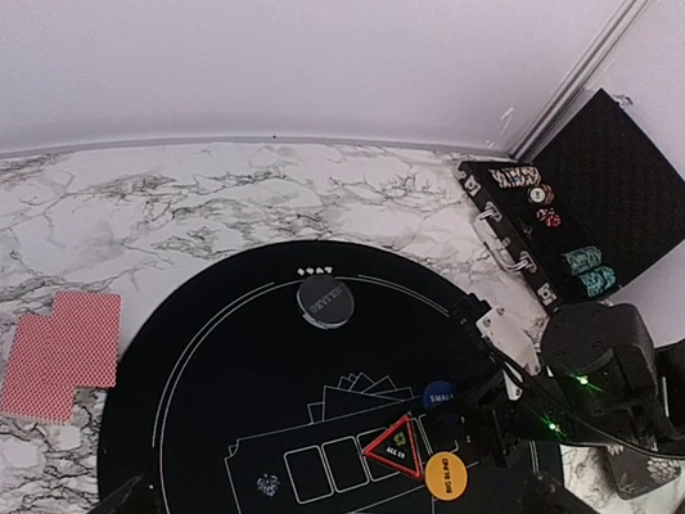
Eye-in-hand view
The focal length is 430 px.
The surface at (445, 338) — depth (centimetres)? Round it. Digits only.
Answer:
48
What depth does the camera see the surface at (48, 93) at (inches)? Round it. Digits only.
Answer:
16
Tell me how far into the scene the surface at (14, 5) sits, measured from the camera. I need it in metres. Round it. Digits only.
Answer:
0.30
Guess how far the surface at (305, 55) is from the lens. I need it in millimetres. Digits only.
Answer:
516
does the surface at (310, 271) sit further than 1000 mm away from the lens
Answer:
no
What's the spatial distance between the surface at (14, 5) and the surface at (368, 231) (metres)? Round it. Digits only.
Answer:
0.49
